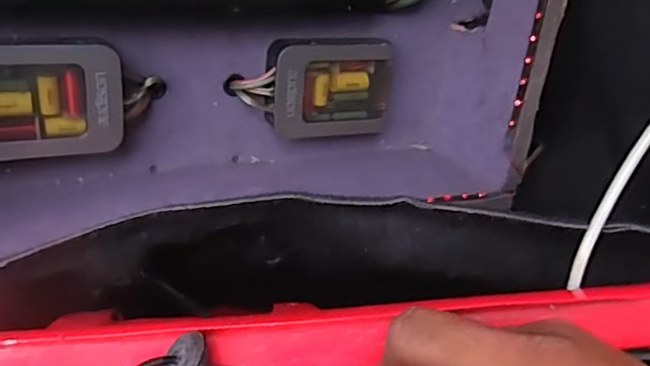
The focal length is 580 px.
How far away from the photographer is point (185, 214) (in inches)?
10.80

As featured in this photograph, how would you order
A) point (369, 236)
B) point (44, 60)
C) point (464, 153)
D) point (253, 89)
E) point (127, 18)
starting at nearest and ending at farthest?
point (369, 236) → point (44, 60) → point (127, 18) → point (253, 89) → point (464, 153)

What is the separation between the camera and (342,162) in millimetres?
601

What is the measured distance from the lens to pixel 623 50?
1.570ft

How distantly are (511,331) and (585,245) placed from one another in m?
0.090

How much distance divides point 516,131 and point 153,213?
37.7 cm

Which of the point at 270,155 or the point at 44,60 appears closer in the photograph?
the point at 44,60

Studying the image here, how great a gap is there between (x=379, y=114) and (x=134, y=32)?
245 mm

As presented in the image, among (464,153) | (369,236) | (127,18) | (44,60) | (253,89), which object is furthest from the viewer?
(464,153)

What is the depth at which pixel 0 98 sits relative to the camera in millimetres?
439

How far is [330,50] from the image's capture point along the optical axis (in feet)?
1.770

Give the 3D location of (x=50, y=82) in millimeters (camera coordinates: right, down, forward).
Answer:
(-218, -80, 456)

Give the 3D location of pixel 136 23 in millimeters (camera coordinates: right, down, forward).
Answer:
(-161, -136, 486)

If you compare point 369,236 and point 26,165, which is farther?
point 26,165

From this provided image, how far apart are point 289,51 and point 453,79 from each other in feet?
0.641

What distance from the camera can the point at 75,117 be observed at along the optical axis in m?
0.472

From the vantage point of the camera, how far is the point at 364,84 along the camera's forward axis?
565 millimetres

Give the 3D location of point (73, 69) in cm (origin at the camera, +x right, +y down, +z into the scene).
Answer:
(-19.8, -8.9, 45.1)

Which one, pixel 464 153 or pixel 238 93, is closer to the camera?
pixel 238 93

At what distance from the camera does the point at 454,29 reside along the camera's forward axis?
0.599 m

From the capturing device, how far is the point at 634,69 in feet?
1.540

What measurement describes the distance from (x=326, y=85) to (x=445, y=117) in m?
0.152

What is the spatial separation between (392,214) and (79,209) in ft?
0.969
